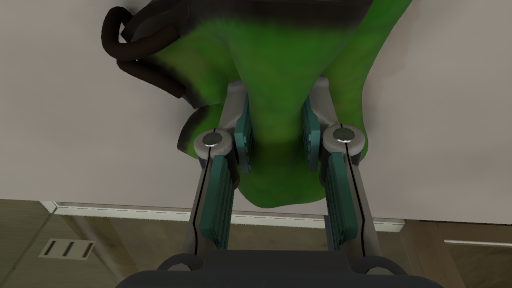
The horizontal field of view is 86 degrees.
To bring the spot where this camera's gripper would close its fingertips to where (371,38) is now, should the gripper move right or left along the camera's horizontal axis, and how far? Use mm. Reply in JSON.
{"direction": "right", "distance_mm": 40}

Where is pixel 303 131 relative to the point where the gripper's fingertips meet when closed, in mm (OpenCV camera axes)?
(12, 9, -2)

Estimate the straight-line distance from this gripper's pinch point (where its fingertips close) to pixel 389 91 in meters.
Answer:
0.073

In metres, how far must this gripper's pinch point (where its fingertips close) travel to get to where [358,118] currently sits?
0.049

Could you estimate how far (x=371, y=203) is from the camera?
23.3cm

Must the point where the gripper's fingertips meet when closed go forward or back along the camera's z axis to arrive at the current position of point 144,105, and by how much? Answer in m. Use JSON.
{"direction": "forward", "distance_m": 0.042}

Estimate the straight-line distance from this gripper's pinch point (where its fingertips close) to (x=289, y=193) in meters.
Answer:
0.042

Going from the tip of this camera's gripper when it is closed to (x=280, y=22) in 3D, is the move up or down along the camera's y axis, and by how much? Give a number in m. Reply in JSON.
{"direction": "up", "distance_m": 0.019}

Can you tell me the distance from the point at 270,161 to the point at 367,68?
0.217ft

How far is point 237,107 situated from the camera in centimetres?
11.9

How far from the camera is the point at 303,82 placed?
0.094 meters

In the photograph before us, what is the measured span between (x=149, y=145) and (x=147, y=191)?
0.059 m

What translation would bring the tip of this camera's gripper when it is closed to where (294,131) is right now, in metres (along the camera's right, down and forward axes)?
(0.006, 0.010, -0.019)

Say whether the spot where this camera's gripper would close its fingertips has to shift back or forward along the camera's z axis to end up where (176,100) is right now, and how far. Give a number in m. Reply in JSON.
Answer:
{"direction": "forward", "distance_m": 0.038}

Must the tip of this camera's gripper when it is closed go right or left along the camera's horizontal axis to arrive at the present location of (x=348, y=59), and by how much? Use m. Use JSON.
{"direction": "right", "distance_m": 0.032}

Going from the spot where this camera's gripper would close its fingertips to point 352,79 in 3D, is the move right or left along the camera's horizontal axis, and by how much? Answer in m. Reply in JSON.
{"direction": "right", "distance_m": 0.036}

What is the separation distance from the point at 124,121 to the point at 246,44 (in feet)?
0.440

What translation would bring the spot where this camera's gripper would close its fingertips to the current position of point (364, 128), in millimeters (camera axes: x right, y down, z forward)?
(53, 6, 27)

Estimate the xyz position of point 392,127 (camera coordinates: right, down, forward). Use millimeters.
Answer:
(88, -11, 177)

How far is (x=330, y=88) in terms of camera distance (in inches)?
5.48
